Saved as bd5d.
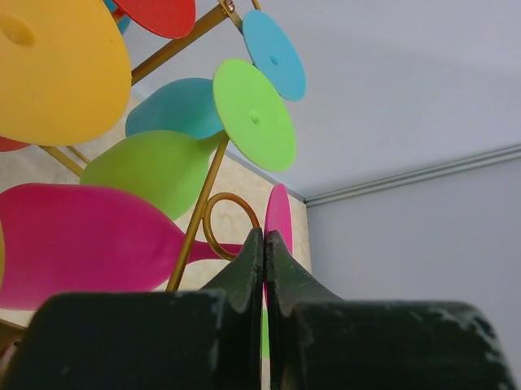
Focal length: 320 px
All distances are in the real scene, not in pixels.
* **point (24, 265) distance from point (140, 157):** 0.098 metres.
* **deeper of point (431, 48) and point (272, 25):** Point (431, 48).
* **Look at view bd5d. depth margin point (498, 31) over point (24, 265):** 0.355 metres.
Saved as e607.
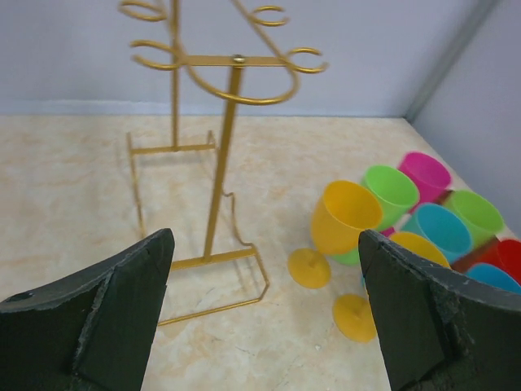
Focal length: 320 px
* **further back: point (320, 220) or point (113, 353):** Point (320, 220).
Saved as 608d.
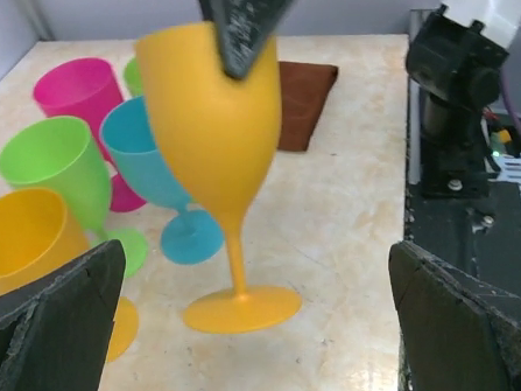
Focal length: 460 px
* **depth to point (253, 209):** 0.524 metres.
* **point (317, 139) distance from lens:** 0.586 metres.
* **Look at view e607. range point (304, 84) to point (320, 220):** 0.512 metres.
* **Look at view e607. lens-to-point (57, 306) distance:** 0.068 metres.
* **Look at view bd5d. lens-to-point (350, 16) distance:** 0.476 metres.
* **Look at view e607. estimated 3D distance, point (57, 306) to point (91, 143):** 0.606 metres.
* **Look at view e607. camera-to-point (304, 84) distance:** 0.811 metres.
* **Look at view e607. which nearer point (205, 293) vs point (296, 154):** Point (205, 293).
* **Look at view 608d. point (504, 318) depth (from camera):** 0.084 metres.
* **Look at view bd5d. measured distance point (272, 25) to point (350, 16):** 0.286 metres.
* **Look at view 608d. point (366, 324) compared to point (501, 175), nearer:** Point (366, 324).
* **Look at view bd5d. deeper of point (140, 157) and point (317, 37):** Point (317, 37).
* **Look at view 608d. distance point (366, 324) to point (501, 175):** 0.234 metres.
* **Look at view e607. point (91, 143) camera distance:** 0.591 metres.
